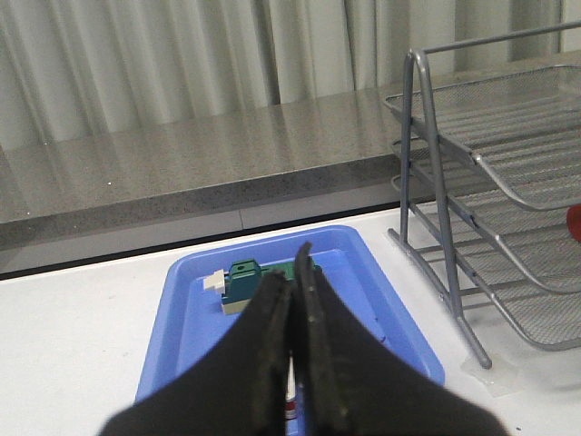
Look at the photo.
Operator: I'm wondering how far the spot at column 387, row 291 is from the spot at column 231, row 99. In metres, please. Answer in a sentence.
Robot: I'd say 0.96 metres.
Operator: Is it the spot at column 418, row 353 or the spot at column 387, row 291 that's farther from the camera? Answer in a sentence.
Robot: I think the spot at column 387, row 291.
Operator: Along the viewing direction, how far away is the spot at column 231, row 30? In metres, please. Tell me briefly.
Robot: Depth: 1.25 metres.
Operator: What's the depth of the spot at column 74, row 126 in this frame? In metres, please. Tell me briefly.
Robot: Approximately 1.28 metres.
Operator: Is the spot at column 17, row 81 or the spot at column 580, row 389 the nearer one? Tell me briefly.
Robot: the spot at column 580, row 389
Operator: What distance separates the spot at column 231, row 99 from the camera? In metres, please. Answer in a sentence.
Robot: Its depth is about 1.31 metres.
